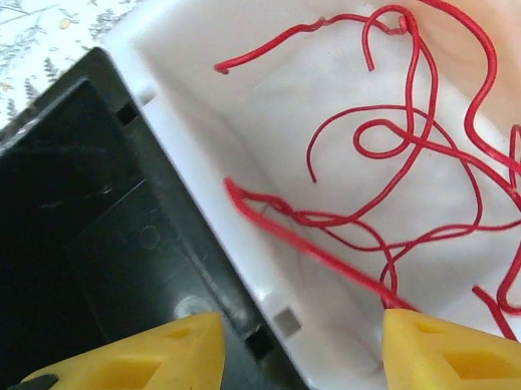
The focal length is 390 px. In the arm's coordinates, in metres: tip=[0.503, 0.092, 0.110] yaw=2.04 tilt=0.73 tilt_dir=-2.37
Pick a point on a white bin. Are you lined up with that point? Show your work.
White bin: at (190, 60)
Where the gripper would land if lowered straight down: (316, 322)
Offset right in the picture ≈ -0.057 m
Offset up in the picture ≈ 0.103 m
Picture right, in the arm's axes = (cos(yaw), sin(yaw)) = (cos(2.04), sin(2.04)) = (-0.452, 0.892)
Picture up, in the arm's axes = (-sin(yaw), cos(yaw)) = (-0.892, -0.452)
Move = offset right × picture right + offset up × picture up = -0.057 × (-0.452, 0.892) + 0.103 × (-0.892, -0.452) = (-0.066, -0.097) m
Goal = tip + move = (0.503, 0.092) + (-0.066, -0.097) = (0.437, -0.005) m
Distance to move = √((-0.066)² + (-0.097)²) = 0.117 m
Lined up (within 0.02 m)? 0.117 ≥ 0.02, so no
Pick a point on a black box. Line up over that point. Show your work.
Black box: at (65, 201)
Where the gripper would land if lowered straight down: (316, 322)
Offset right in the picture ≈ -0.137 m
Offset up in the picture ≈ 0.053 m
Picture right, in the arm's axes = (cos(yaw), sin(yaw)) = (cos(2.04), sin(2.04)) = (-0.452, 0.892)
Picture up, in the arm's axes = (-sin(yaw), cos(yaw)) = (-0.892, -0.452)
Move = offset right × picture right + offset up × picture up = -0.137 × (-0.452, 0.892) + 0.053 × (-0.892, -0.452) = (0.015, -0.146) m
Goal = tip + move = (0.503, 0.092) + (0.015, -0.146) = (0.518, -0.054) m
Distance to move = √(0.015² + (-0.146)²) = 0.147 m
Already lined up (within 0.02 m)? 0.147 ≥ 0.02, so no
